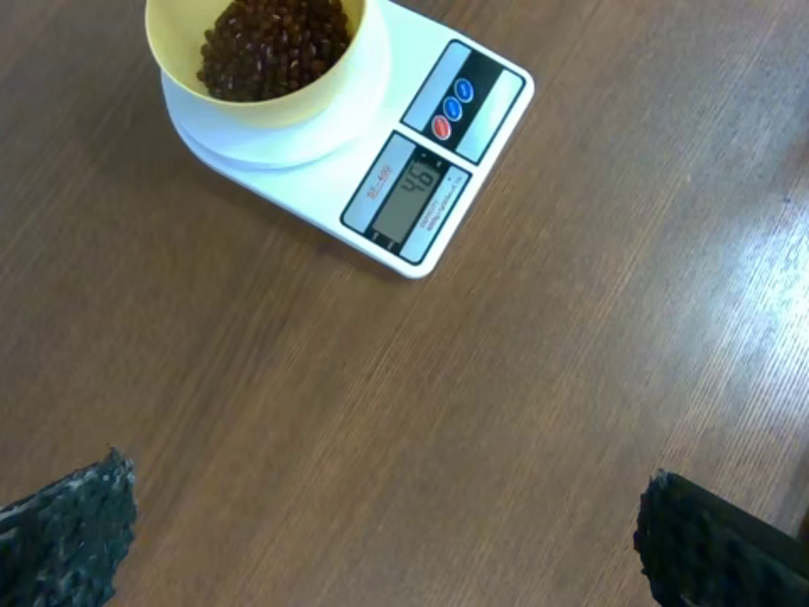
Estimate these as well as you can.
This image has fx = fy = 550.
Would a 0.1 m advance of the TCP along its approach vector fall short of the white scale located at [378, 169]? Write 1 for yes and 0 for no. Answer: 1
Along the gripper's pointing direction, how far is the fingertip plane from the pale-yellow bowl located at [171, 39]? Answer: Roughly 26.4 cm ahead of the tips.
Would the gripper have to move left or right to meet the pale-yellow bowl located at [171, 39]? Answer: Left.
